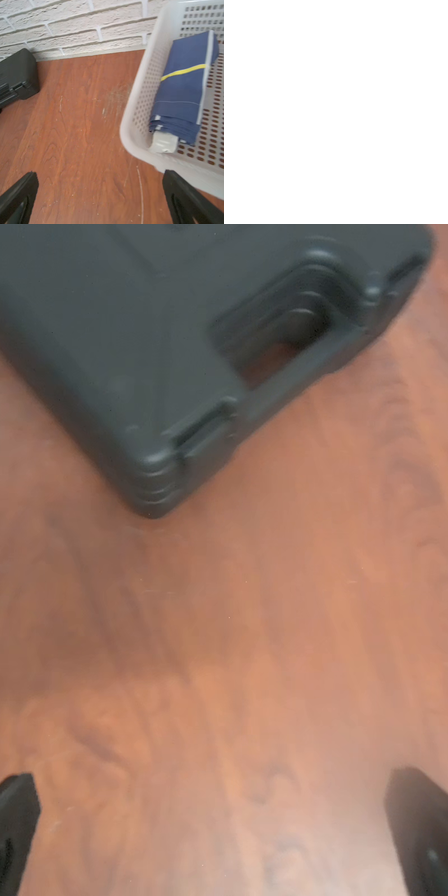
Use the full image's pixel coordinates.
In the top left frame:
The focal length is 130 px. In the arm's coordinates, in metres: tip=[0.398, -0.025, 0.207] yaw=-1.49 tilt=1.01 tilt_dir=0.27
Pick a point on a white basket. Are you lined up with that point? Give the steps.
White basket: pixel (141, 94)
Where the gripper would land if lowered vertically: (132, 184)
Error right in the image ~ 0.040 m
Error up in the image ~ 0.132 m
Image right, in the arm's axes = (cos(yaw), sin(yaw)) = (cos(-1.49), sin(-1.49)) = (0.081, -0.997)
Image up, in the arm's axes = (-sin(yaw), cos(yaw)) = (0.997, 0.081)
Move = error right * image right + error up * image up = 0.040 * (0.081, -0.997) + 0.132 * (0.997, 0.081) = (0.135, -0.029) m
New position = tip + move = (0.398, -0.025) + (0.135, -0.029) = (0.533, -0.054) m
Length of the move = sqrt(0.135**2 + (-0.029)**2) = 0.138 m
Lined up (within 0.02 m)? 0.138 >= 0.02, so no
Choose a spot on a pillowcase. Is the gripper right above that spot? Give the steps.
Pillowcase: pixel (182, 86)
Where the gripper would land if lowered vertically: (132, 184)
Error right in the image ~ 0.118 m
Error up in the image ~ 0.155 m
Image right, in the arm's axes = (cos(yaw), sin(yaw)) = (cos(-1.49), sin(-1.49)) = (0.081, -0.997)
Image up, in the arm's axes = (-sin(yaw), cos(yaw)) = (0.997, 0.081)
Move = error right * image right + error up * image up = 0.118 * (0.081, -0.997) + 0.155 * (0.997, 0.081) = (0.164, -0.105) m
New position = tip + move = (0.398, -0.025) + (0.164, -0.105) = (0.562, -0.130) m
Length of the move = sqrt(0.164**2 + (-0.105)**2) = 0.195 m
Lined up (within 0.02 m)? 0.195 >= 0.02, so no
